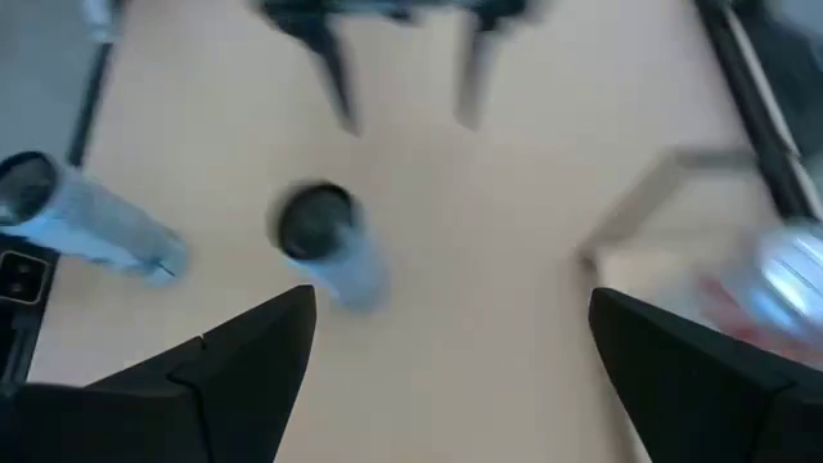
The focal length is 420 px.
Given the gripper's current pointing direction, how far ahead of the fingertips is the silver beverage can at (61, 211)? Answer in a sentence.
The forward distance from the fingertips along the gripper's axis to the silver beverage can at (61, 211) is 166 millimetres.

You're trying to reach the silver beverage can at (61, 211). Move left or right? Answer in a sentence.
To reach the silver beverage can at (61, 211), the hand has to go left.

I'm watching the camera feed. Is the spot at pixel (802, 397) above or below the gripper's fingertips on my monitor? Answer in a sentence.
In the shot, the spot at pixel (802, 397) is below the gripper's fingertips.

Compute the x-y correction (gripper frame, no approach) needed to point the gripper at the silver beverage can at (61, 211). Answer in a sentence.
In the end effector's frame, pointing the fingers straight at the silver beverage can at (61, 211) calls for a shift of 250 millimetres to the left and 27 millimetres down.

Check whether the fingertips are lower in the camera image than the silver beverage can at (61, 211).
Yes.

